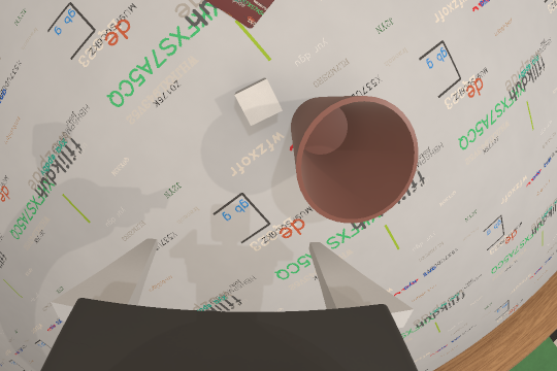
Query: Quick check: fingertips to the cup at x=353, y=156, along the approach axis, how far? Use centimetres. Say it as you would aloud.
Result: twelve centimetres
Query: For alignment with the block at x=258, y=101, how should the TCP move across and up or down in its own frame? Use centimetres. Say it as you would aloud.
Result: two centimetres to the right, four centimetres up
Query: how far left right up down to get on the spot at pixel x=452, y=40
Use centimetres. Say it as you would aloud.
Result: twenty-one centimetres to the right, twelve centimetres up
Query: Does the hand's line of travel pass the cup at x=353, y=156 at a distance of 5.1 centimetres or less? Yes or no?
Result: no
Query: How far ahead along the tool axis is the block at x=258, y=101 from the TCP? Use centimetres. Say it as you would aloud.
Result: twelve centimetres
Query: From the wrist cam's point of view, where is the spot at pixel x=222, y=294 relative to the gripper's aim, horizontally and vertically? Use centimetres. Say it as you would aloud.
Result: two centimetres to the left, eighteen centimetres down
